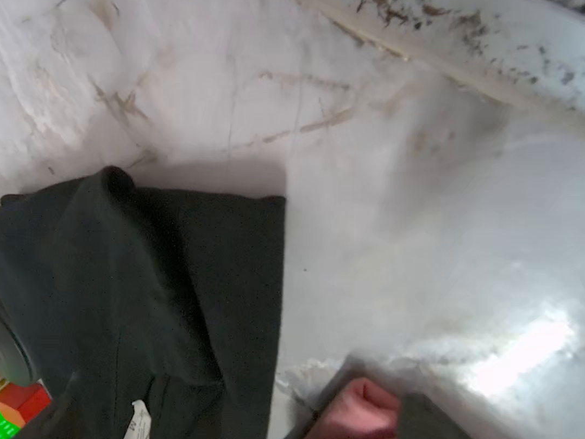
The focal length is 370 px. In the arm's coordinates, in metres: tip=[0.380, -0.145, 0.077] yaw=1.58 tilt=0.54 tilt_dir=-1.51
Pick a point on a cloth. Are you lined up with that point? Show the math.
Cloth: at (139, 278)
Where the gripper would land: (324, 280)
Offset right in the image: about -0.076 m
Offset up in the image: about -0.015 m
Image right, in the arm's axes = (cos(yaw), sin(yaw)) = (cos(1.58), sin(1.58)) = (-0.009, 1.000)
Image up, in the arm's axes = (-sin(yaw), cos(yaw)) = (-1.000, -0.009)
Move = offset right * image right + offset up * image up = -0.076 * (-0.009, 1.000) + (-0.015) * (-1.000, -0.009) = (0.016, -0.076) m
Target = tip + move = (0.380, -0.145) + (0.016, -0.076) = (0.396, -0.221) m
Length of the move = sqrt(0.016^2 + (-0.076)^2) = 0.078 m
Lined up (within 0.02 m)? 0.078 >= 0.02, so no
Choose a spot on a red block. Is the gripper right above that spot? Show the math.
Red block: at (19, 402)
Where the gripper would land: (324, 280)
Offset right in the image: about -0.274 m
Offset up in the image: about -0.239 m
Image right, in the arm's axes = (cos(yaw), sin(yaw)) = (cos(1.58), sin(1.58)) = (-0.009, 1.000)
Image up, in the arm's axes = (-sin(yaw), cos(yaw)) = (-1.000, -0.009)
Move = offset right * image right + offset up * image up = -0.274 * (-0.009, 1.000) + (-0.239) * (-1.000, -0.009) = (0.241, -0.272) m
Target = tip + move = (0.380, -0.145) + (0.241, -0.272) = (0.621, -0.417) m
Length of the move = sqrt(0.241^2 + (-0.272)^2) = 0.363 m
Lined up (within 0.02 m)? 0.363 >= 0.02, so no
